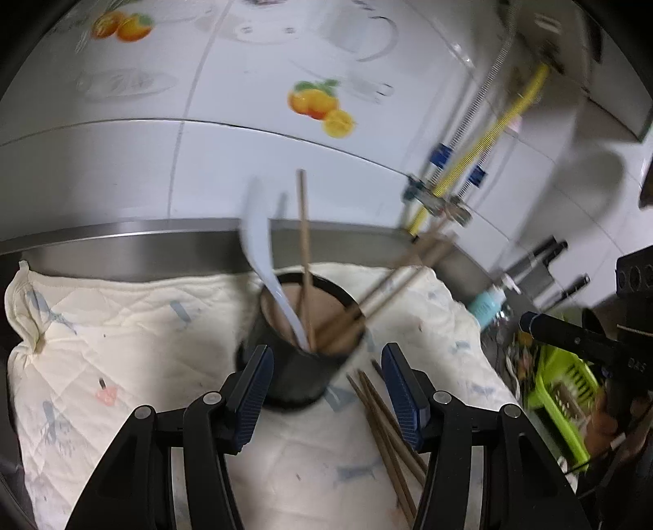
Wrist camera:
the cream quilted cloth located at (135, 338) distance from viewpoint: 21.9 centimeters
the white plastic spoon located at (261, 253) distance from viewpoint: 19.5 centimeters
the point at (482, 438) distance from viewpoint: 6.0 centimeters
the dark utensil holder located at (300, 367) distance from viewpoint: 19.2 centimeters
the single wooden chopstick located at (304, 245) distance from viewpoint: 24.8 centimeters
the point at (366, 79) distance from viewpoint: 22.7 centimeters
